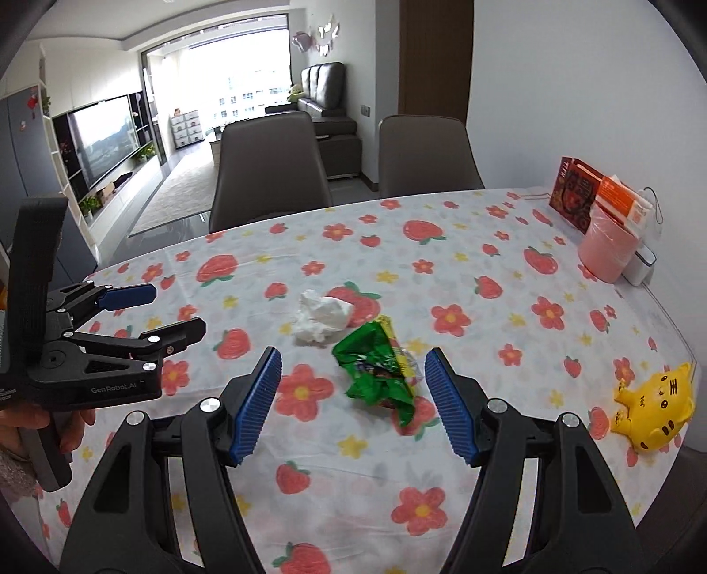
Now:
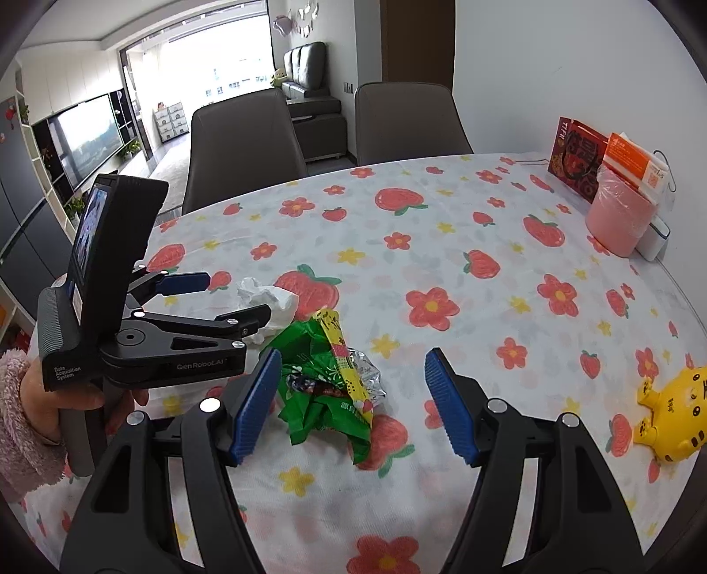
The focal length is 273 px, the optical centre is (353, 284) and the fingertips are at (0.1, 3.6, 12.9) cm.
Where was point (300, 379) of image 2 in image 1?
[363, 365]
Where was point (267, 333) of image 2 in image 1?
[327, 333]
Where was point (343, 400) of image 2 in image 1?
[396, 379]
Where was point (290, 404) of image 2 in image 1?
[361, 380]
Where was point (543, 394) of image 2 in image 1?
[534, 386]
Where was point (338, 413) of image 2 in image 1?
[394, 387]
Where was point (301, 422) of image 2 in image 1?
[371, 391]
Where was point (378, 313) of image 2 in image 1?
[411, 322]
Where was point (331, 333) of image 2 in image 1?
[388, 332]
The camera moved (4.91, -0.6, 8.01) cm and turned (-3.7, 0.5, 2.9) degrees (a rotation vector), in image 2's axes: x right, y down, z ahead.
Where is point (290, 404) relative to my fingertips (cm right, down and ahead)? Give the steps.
Match in image 1: (361, 380)
Lens distortion: too large to triangulate
Depth by eye: about 16.3 cm
Right of the camera: about -4.1 cm
Down from the camera: about 7.9 cm
Offset = (right, down, depth) - fingertips = (-4.1, 7.9, 16.3) - (0.1, 3.6, 12.9) = (-4.2, 4.3, 3.4) cm
Between the fingers? no
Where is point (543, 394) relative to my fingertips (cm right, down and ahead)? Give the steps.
Match in image 1: (534, 386)
Lens distortion: large, but it has little effect on this depth
Corrected for the turn = (534, 386) rotated by (3.7, -0.5, -2.9) degrees = (531, 357)
Shift in y = 357 - 394 = -37 px
Pixels from centre = 357 - 284 = 73 px
Depth = (focal length * move down - pixels from centre * move ahead) / shift = (273 * (-0.6) - 73 * 8.01) / (-37) = (-163.8 - 584.73) / (-37) = -748.53 / (-37) = 20.2 cm
Right of the camera: about 18.6 cm
Down from the camera: about 10.7 cm
Offset = (right, down, depth) - fingertips = (18.6, 10.7, 20.2) - (0.1, 3.6, 12.9) = (18.5, 7.1, 7.3) cm
Between the fingers? no
